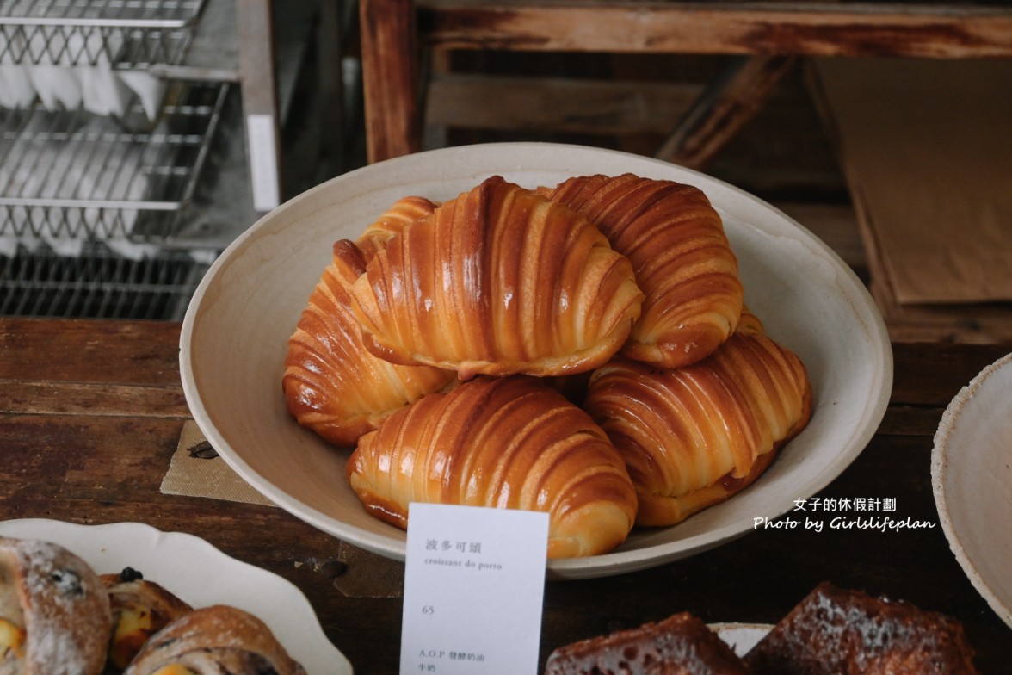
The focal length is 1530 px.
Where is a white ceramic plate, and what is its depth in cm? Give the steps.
Pixel: (346, 203)
Opposite edges: (184, 335), (887, 350)
Apparent span = sqrt((887 - 184)^2 + (350 - 335)^2) = 703 px
Actual span ≈ 34.3 cm
Depth = focal length * actual span / apparent span = 1530 * 34.3 / 703 = 74.7 cm
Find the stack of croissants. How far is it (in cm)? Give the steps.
Pixel: (545, 361)
Opposite edges: (289, 340), (808, 380)
Apparent span = sqrt((808 - 289)^2 + (380 - 340)^2) = 521 px
Actual span ≈ 23.0 cm
Depth = focal length * actual span / apparent span = 1530 * 23.0 / 521 = 67.5 cm
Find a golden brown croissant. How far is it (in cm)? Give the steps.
Pixel: (501, 462)
Opposite edges: (360, 440), (631, 483)
Apparent span = sqrt((631 - 360)^2 + (483 - 440)^2) = 274 px
Actual span ≈ 11.7 cm
Depth = focal length * actual span / apparent span = 1530 * 11.7 / 274 = 65.3 cm
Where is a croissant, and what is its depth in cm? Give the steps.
Pixel: (497, 287)
Opposite edges: (351, 289), (637, 287)
Apparent span = sqrt((637 - 351)^2 + (289 - 287)^2) = 286 px
Actual span ≈ 12.4 cm
Depth = focal length * actual span / apparent span = 1530 * 12.4 / 286 = 66.3 cm
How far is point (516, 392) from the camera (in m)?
0.672
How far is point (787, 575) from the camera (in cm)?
72.4
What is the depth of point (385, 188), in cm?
80.7
